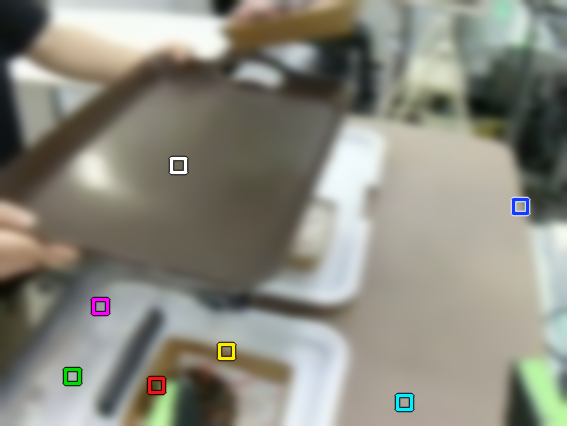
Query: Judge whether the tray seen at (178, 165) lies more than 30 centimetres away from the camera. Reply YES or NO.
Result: YES.
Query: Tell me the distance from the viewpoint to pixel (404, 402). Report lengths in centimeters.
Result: It's about 58.9 centimetres away.
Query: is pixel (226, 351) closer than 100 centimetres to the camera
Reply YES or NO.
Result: YES.
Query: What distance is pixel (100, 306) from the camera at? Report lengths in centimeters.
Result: It's about 65.3 centimetres away.
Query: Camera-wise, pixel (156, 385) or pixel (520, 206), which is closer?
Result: It's pixel (156, 385).
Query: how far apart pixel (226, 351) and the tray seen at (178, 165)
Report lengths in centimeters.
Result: Roughly 20.2 centimetres in a straight line.
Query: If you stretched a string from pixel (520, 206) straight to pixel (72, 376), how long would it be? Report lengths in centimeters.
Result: Just about 72.5 centimetres.
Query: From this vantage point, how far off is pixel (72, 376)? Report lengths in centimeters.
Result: Maybe 57.8 centimetres.
